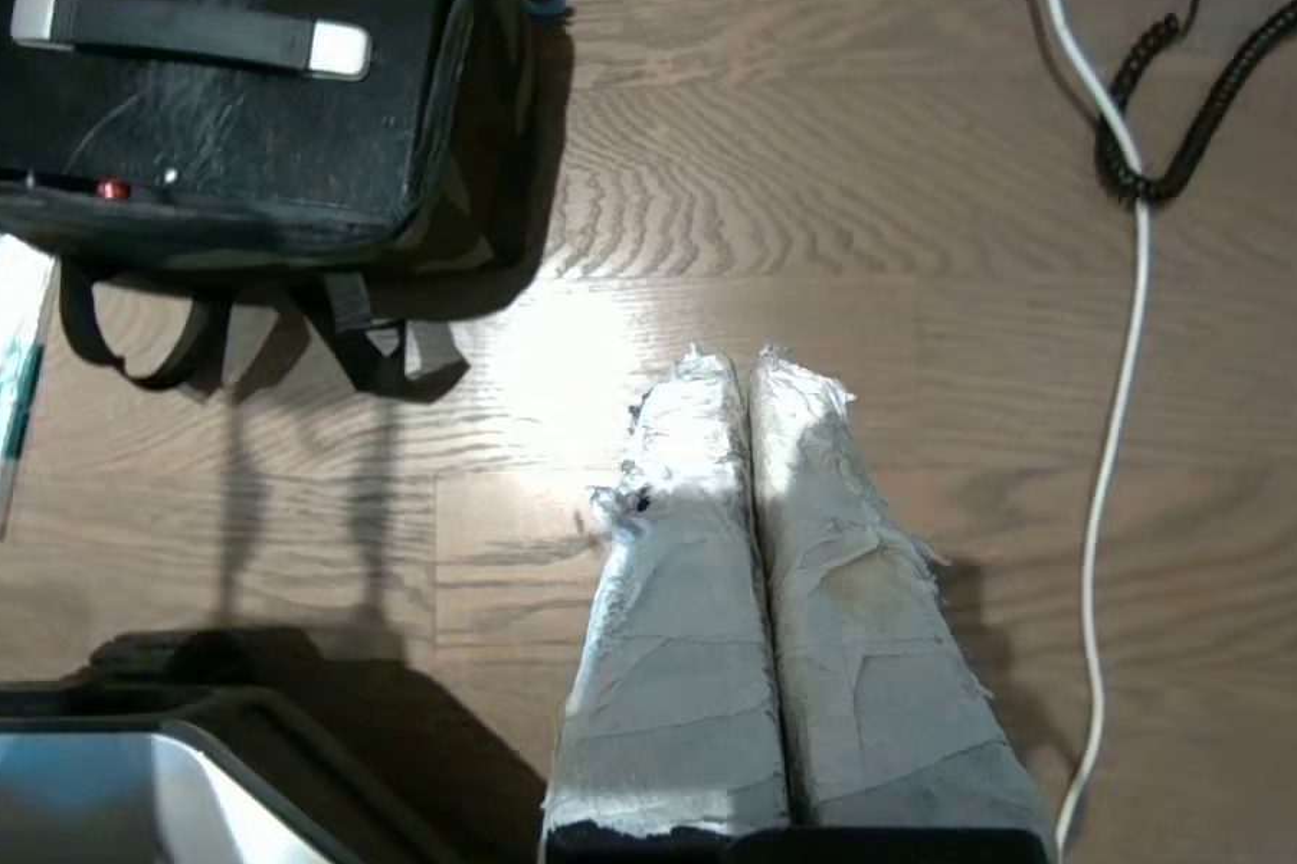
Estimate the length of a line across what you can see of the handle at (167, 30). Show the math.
Physical size ≈ 20.1 cm
Opposite edges: (11, 14), (371, 51)
Size in the image = √((371 − 11)² + (51 − 14)²) = 362 px
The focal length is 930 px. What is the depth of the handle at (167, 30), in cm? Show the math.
Distance from the camera = focal length × physical size / size in the image = 930 × 20.1 / 362 = 51.6 cm
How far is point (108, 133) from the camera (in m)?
0.504
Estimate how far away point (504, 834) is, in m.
0.635
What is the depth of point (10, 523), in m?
0.657
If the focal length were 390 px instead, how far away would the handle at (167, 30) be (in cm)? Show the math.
Distance from the camera = focal length × physical size / size in the image = 390 × 20.1 / 362 = 21.7 cm
